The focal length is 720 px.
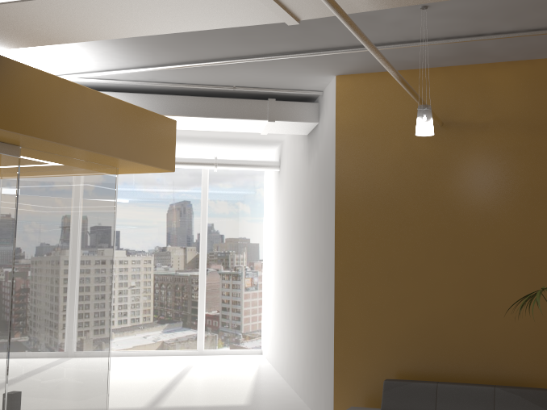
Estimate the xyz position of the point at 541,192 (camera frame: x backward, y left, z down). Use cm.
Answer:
(-805, -309, -14)

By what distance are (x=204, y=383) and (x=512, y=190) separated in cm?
682

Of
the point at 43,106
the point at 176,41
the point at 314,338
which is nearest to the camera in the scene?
the point at 43,106

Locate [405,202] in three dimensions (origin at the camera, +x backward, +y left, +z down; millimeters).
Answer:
(-8671, -1614, -34)

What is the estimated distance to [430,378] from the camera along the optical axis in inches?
330

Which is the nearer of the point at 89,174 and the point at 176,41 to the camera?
the point at 176,41

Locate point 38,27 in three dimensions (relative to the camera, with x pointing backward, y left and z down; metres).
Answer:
(-6.14, 1.98, -1.50)

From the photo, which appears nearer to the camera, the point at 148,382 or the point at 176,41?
the point at 176,41

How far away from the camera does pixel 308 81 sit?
373 inches

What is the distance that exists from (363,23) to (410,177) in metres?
2.27

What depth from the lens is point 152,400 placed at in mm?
11098

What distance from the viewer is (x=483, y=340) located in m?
8.18

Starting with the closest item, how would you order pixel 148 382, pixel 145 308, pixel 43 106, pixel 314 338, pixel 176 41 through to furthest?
pixel 43 106
pixel 176 41
pixel 314 338
pixel 148 382
pixel 145 308

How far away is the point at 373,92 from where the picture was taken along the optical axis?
29.4 feet

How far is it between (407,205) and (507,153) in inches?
52.6

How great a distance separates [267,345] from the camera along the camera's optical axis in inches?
622

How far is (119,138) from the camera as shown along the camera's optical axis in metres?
8.52

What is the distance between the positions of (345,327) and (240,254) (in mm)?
8231

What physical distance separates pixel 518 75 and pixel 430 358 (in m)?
3.51

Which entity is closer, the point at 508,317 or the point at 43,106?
the point at 43,106

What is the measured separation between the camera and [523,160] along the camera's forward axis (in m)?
8.17

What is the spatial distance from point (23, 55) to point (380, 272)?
16.4 ft

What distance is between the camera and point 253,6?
17.8ft
